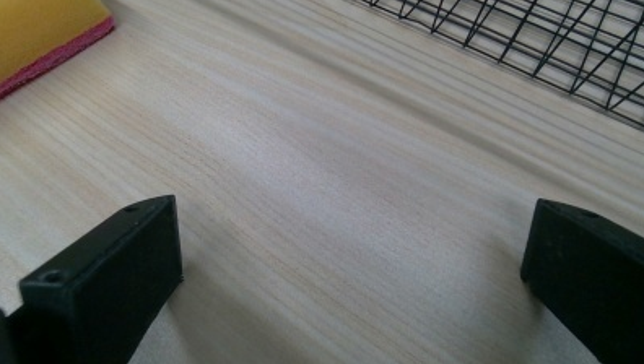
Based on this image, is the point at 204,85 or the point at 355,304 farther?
the point at 204,85

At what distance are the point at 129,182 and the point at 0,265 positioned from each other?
0.129 ft

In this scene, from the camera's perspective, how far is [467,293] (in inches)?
3.69

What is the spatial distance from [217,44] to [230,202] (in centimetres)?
6.8

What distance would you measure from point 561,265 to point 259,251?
71mm

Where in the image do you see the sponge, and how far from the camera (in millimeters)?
[28, 28], 115 millimeters

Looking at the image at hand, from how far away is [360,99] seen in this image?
0.404 ft

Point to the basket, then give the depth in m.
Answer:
(540,36), 0.138 m

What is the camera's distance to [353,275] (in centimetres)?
9.6

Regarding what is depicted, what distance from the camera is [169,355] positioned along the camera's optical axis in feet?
0.283

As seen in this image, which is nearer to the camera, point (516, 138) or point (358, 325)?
point (358, 325)

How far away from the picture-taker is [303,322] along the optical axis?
0.296ft

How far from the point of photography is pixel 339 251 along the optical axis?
0.099m

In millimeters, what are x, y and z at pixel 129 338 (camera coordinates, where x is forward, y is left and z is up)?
(62, 34, -28)

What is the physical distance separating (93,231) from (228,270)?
1.54 inches

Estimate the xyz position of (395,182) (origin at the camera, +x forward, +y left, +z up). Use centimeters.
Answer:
(10.9, -2.3, 0.0)

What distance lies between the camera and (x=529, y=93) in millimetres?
125

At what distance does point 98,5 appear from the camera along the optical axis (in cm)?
12.8
